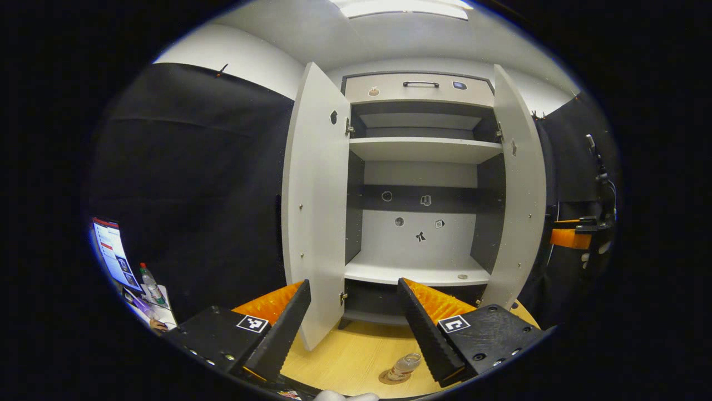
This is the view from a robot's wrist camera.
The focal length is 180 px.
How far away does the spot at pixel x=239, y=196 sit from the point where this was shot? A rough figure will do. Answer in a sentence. From the lens, the spot at pixel x=239, y=196 is about 29 inches away.
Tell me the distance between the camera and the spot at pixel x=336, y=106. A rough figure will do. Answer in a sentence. Relative to the camera, the spot at pixel x=336, y=106 sits at a depth of 15 inches.
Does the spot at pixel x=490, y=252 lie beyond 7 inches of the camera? yep
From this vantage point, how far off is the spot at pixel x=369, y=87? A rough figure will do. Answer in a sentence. The scene depth at the spot at pixel x=369, y=87 is 17 inches.
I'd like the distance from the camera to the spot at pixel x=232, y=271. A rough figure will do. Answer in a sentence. The distance from the camera to the spot at pixel x=232, y=271 is 27 inches.
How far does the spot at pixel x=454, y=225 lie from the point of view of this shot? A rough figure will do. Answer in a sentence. Looking through the camera, the spot at pixel x=454, y=225 is about 25 inches away.
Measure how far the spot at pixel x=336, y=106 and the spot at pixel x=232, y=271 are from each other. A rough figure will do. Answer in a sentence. The 3D distance between the spot at pixel x=336, y=106 and the spot at pixel x=232, y=271 comes to 36 inches.
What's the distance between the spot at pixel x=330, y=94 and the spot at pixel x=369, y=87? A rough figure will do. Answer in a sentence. The straight-line distance between the spot at pixel x=330, y=94 and the spot at pixel x=369, y=87 is 7 inches.
